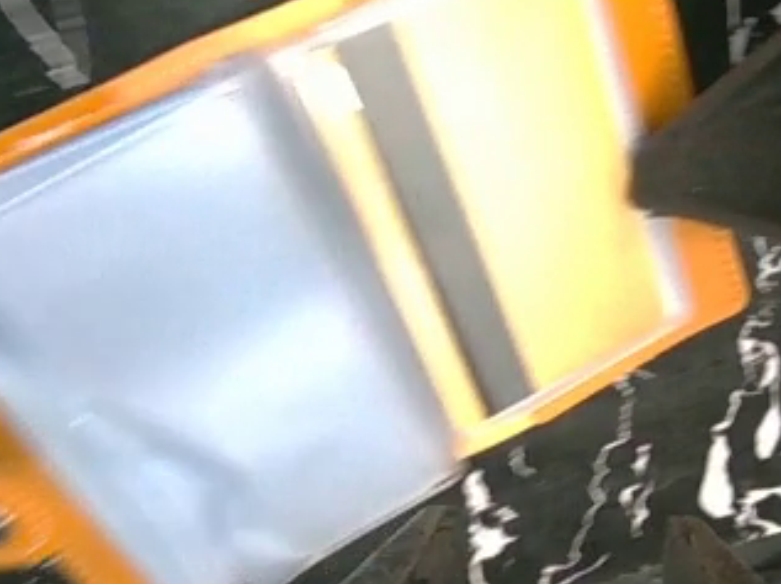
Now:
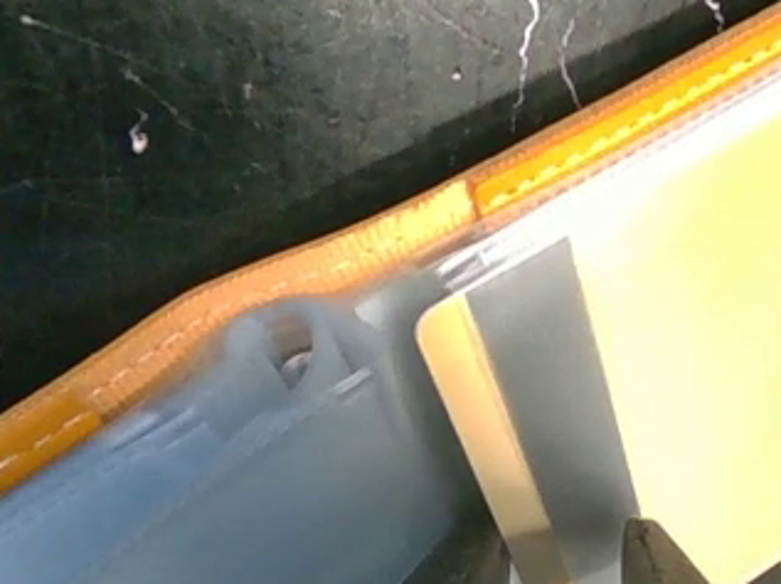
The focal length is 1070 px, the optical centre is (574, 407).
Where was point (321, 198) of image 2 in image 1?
out of view
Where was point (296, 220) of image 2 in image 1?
[251, 10]
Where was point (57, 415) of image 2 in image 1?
[110, 113]
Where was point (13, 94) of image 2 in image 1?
out of view
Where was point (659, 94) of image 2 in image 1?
out of view
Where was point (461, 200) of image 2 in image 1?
out of view
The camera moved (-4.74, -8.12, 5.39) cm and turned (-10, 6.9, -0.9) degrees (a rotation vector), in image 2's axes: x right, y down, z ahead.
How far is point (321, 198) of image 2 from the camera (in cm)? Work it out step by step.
Match in image 1: out of view, so can't triangulate
Depth by eye ≈ 10.7 cm
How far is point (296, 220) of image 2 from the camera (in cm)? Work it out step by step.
Match in image 1: (251, 10)
Lens distortion: small
Without the rotation = (251, 10) rotated by (10, -6.9, 0.9) degrees = (76, -253)
Shift in y = -253 - 220 = -473 px
Pixels from centre = -253 - 407 = -660 px
Depth = (focal length · move down - pixels from centre · move ahead) / shift = (1070 · (-8.12) - (-660) · 5.39) / (-473) = (-8688.4 - (-3557.4)) / (-473) = -5131 / (-473) = 10.8 cm
